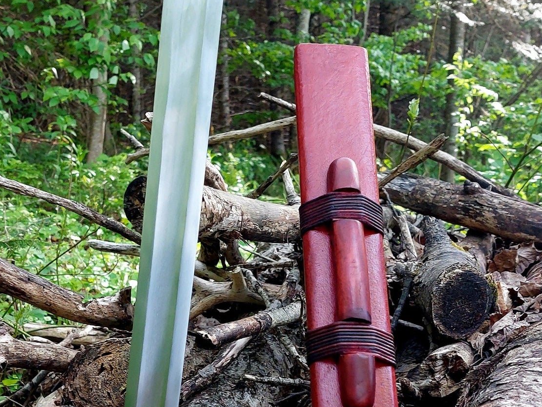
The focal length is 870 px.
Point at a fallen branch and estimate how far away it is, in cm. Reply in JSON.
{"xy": [416, 148], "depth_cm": 121.7}
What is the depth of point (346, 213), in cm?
71.3
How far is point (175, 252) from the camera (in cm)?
61.2
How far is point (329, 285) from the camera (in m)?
0.704
